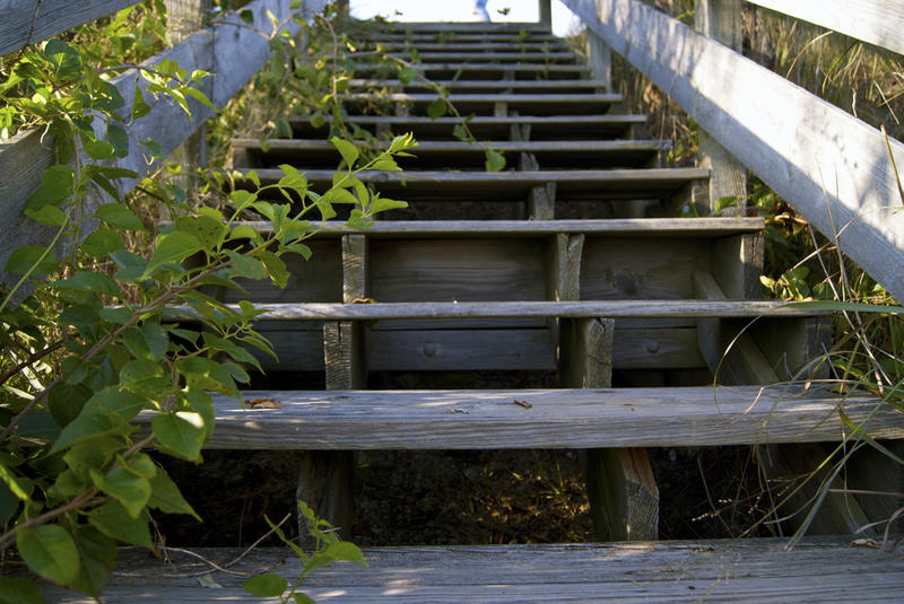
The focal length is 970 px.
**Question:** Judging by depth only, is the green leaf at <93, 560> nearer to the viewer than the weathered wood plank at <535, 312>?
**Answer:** yes

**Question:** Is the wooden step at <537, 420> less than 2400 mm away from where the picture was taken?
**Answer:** yes

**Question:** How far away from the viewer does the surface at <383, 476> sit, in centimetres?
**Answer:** 221.3 cm

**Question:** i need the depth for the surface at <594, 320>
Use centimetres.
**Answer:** 167.5 cm

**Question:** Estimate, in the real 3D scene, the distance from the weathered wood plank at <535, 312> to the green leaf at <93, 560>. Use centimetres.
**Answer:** 87.9 cm

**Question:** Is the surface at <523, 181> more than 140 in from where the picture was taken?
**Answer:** no

